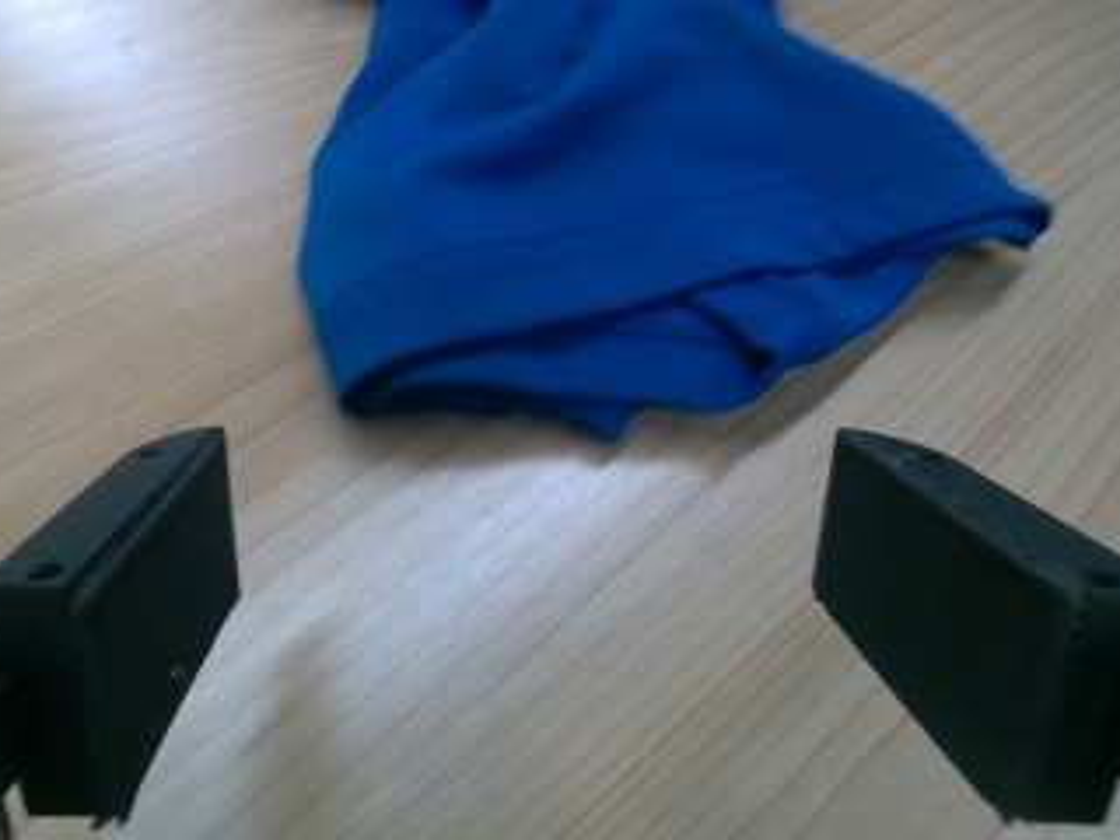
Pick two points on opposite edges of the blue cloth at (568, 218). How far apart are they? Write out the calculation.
Actual size ≈ 15.8 cm
Edges: (309, 218), (1048, 218)
Size in the image = 1048 − 309 = 739 px
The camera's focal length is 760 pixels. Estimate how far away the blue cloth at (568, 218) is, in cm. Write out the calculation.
Distance = focal length × actual size / size in the image = 760 × 15.8 / 739 = 16.2 cm
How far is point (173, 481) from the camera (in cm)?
8.3
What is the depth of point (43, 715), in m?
0.07
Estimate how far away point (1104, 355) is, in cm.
16.4
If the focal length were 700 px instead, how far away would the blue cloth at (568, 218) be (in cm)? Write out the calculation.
Distance = focal length × actual size / size in the image = 700 × 15.8 / 739 = 15.0 cm
